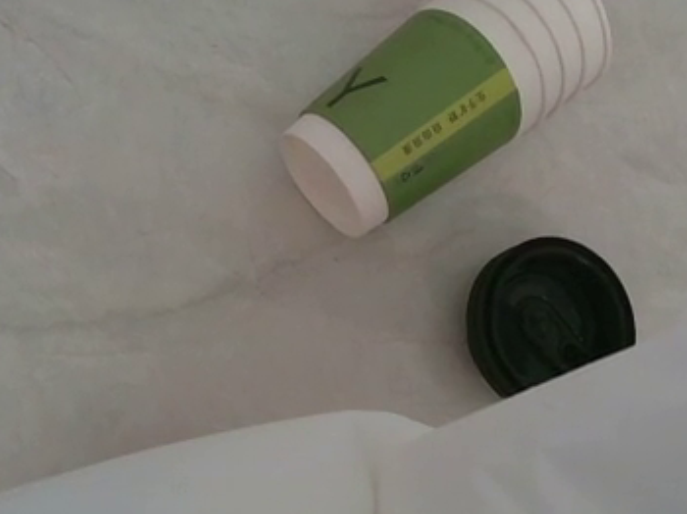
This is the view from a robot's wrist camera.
Q: If I'm looking through this camera, how far away is the loose black lid at (550,314)? Use centimeters. Digits only.
A: 40.1
Q: Depth of the point at (354,261) minus depth of the point at (16,385)? Use centimeters. Digits only.
A: 6.1
Q: From the camera, how far is the point at (20,444)? Use centimeters. Digits only.
A: 33.0
